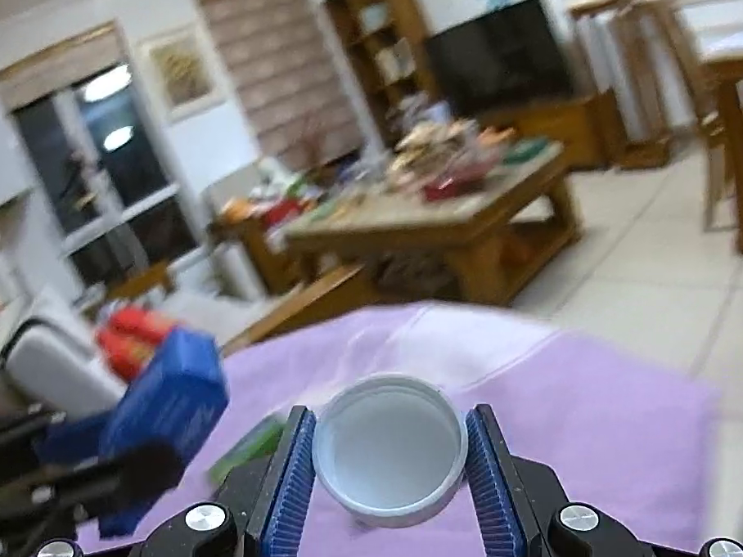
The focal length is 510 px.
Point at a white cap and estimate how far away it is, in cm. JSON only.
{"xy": [388, 452], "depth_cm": 12.0}
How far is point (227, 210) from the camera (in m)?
3.417
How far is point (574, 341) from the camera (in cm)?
37.0
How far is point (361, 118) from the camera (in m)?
4.340
